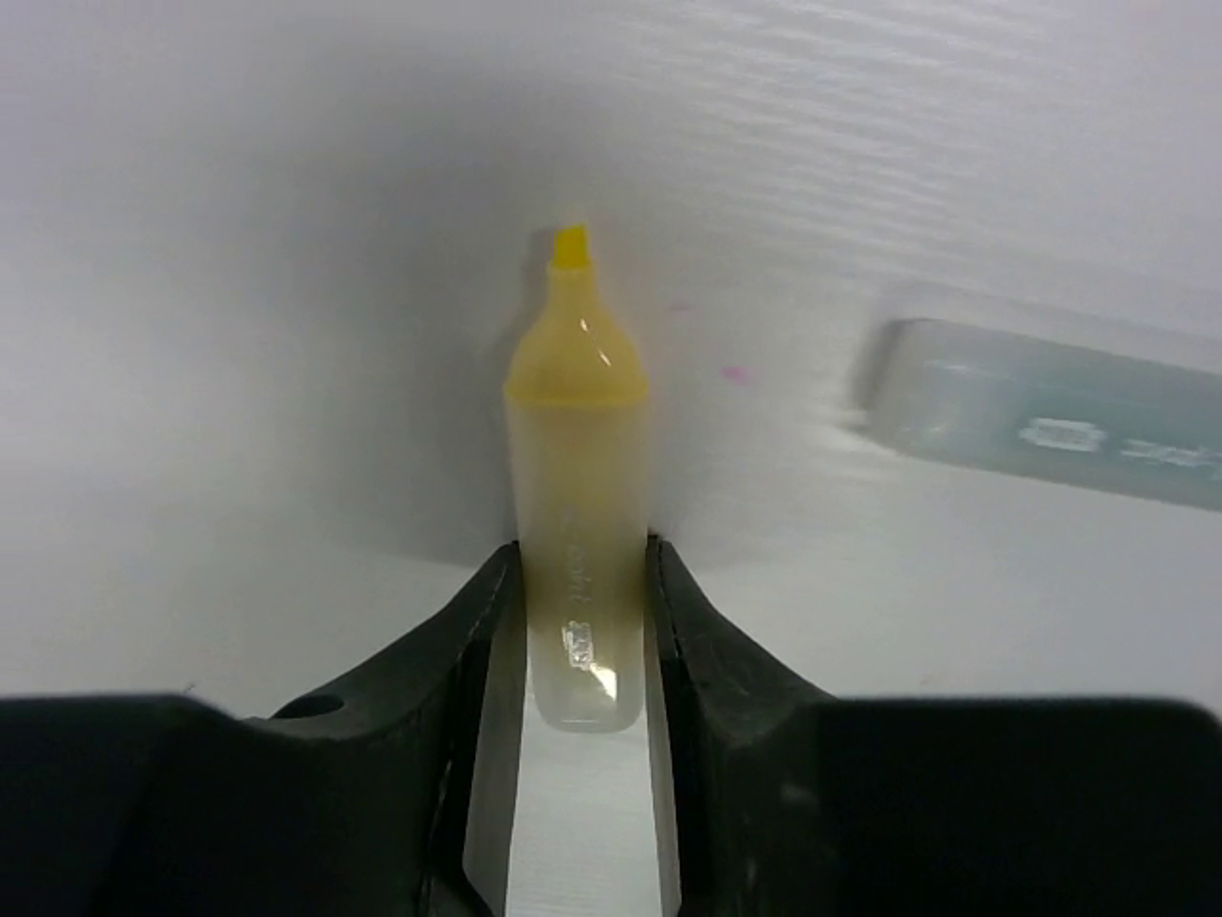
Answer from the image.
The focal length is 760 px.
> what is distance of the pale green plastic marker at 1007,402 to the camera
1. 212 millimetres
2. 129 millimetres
2
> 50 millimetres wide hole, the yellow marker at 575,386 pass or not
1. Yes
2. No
1
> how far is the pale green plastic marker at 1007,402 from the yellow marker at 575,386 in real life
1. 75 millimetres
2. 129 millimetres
1
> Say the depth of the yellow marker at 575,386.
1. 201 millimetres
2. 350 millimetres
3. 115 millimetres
3
